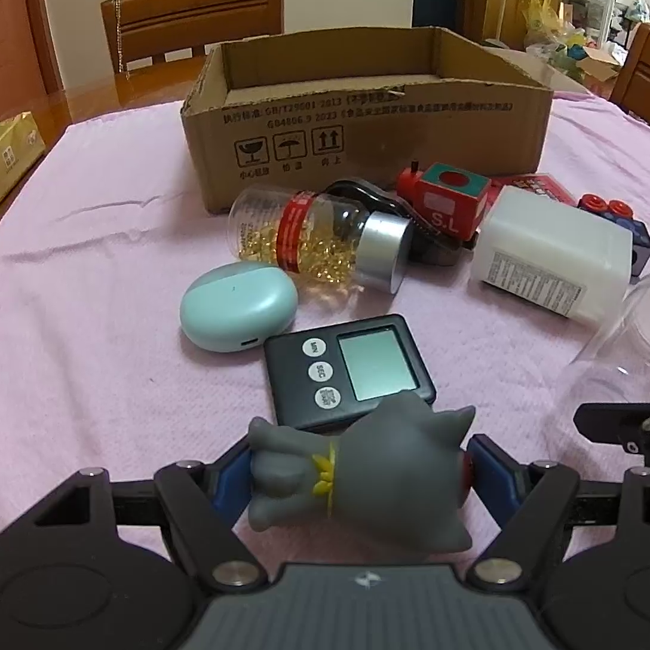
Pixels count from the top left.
Input: How wide do my fingers need to spread to hold the mint case in cm?
Output: About 6.0 cm
Input: If you measured from the camera, would the red toy train or the black timer be closer?
Output: The black timer
Input: How far does the open cardboard box lie from the point of view of this shot in cm?
Output: About 26.4 cm
Input: Of the capsule bottle and the grey cat toy, which is a longer way from the camera?
Output: The capsule bottle
